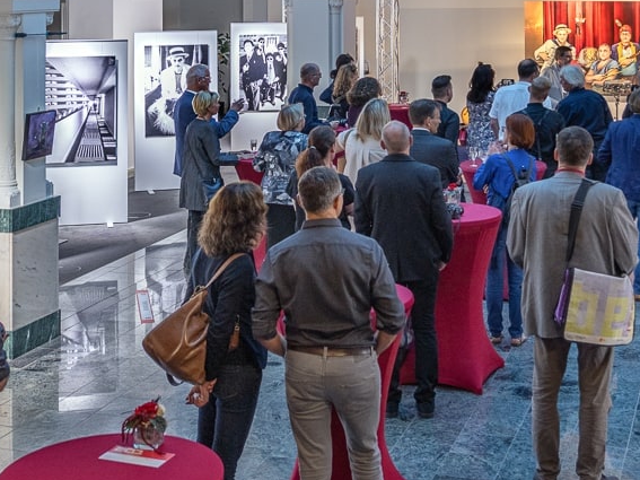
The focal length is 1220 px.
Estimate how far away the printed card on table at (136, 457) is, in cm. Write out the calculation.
Edges: (106, 450), (168, 461)
Physical size ≈ 19.0 cm
Size in the image = √((168 - 106)² + (461 - 450)²) = 63 px
Distance from the camera = focal length × physical size / size in the image = 1220 × 19.0 / 63 = 367.9 cm
